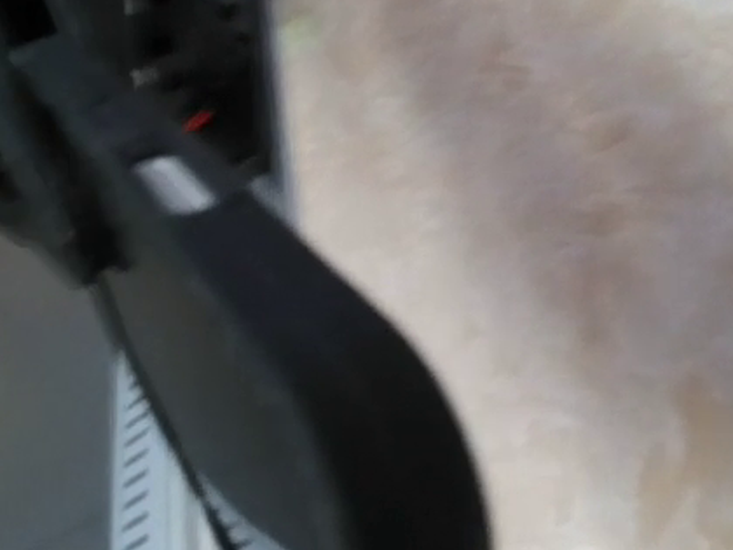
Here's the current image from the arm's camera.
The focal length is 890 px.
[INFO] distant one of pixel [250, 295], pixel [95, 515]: pixel [95, 515]
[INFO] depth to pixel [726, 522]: 217 millimetres
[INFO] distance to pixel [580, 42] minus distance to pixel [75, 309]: -167 millimetres
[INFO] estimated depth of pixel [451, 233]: 339 millimetres
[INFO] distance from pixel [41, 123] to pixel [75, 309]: 366 millimetres
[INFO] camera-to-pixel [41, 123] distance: 163 millimetres
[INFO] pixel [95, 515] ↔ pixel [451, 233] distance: 213 millimetres
